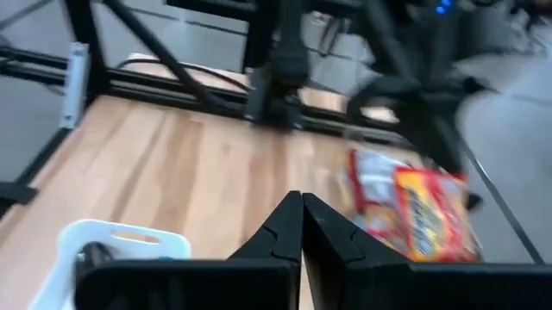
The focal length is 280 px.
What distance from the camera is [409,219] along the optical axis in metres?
0.37

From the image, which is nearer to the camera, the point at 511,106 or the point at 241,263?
the point at 241,263

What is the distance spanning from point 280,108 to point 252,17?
547 millimetres

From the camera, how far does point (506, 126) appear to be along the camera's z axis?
9.226ft

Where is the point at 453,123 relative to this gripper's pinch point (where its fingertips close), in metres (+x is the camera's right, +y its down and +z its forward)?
(0.161, -0.050, 0.160)

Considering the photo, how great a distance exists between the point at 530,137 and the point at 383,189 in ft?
10.81

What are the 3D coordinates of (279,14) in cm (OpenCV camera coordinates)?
(0.7, -26.0, 51.2)

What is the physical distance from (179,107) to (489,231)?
208.0cm

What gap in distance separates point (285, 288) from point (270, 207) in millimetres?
455

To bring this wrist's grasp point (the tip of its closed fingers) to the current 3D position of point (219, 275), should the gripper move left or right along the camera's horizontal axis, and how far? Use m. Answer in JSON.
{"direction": "left", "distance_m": 0.017}

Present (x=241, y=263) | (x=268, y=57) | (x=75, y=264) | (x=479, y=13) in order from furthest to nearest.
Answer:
1. (x=268, y=57)
2. (x=75, y=264)
3. (x=479, y=13)
4. (x=241, y=263)

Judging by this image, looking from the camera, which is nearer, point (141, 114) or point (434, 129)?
point (434, 129)

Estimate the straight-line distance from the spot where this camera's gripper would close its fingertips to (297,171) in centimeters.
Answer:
44.4

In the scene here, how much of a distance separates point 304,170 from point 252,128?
0.15m

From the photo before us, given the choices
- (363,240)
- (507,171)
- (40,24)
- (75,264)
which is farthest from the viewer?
(507,171)

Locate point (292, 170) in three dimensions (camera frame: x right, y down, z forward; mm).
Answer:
(33, 29, 553)

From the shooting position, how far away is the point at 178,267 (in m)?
0.03

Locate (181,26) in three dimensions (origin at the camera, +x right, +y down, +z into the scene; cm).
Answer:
(-89.3, -122.2, 262.5)

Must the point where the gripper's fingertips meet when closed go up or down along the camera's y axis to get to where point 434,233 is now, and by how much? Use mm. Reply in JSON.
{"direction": "down", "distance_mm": 82}

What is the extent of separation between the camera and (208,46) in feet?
8.11

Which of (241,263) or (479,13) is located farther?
(479,13)

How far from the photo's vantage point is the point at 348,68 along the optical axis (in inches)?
103.91

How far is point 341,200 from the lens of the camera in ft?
1.69

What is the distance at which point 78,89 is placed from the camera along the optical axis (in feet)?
1.66

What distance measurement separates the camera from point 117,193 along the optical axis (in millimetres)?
437

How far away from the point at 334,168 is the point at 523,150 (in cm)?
293.6

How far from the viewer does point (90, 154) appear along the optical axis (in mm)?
475
